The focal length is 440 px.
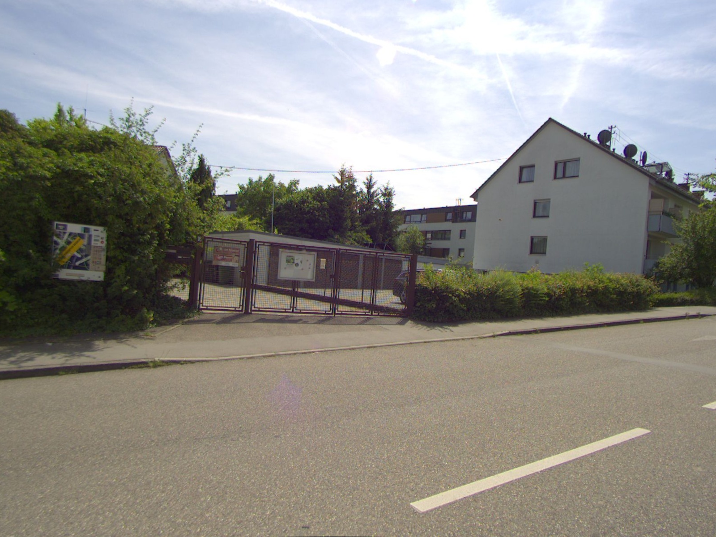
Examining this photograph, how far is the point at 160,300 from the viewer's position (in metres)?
9.42

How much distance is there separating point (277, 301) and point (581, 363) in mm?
8136

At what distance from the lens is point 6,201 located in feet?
25.0

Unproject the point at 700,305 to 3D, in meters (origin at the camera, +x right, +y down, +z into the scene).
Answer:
(13.48, 1.42, 18.13)

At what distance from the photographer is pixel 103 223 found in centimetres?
827

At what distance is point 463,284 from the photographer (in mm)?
12186

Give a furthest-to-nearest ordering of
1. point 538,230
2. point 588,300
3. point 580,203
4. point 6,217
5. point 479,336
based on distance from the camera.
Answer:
point 538,230, point 580,203, point 588,300, point 479,336, point 6,217

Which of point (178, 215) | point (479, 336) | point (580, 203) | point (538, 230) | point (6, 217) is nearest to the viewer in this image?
point (6, 217)

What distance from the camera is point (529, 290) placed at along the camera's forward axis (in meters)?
13.7

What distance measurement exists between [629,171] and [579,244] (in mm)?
5250

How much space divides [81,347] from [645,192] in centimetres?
3202

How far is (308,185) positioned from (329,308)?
27.3m

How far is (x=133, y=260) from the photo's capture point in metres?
8.49

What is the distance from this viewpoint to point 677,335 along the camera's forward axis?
1101cm

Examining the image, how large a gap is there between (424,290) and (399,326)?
1590 mm

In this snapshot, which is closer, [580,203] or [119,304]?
[119,304]

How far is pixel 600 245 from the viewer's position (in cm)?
3020

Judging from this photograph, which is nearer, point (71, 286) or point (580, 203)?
point (71, 286)

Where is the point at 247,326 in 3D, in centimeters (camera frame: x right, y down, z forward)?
(-232, 116, 909)

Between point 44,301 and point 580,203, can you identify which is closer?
point 44,301

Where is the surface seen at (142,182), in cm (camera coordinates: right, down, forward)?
(-415, -159, 827)

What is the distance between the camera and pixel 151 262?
30.2 ft

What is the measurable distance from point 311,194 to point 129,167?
2697 cm
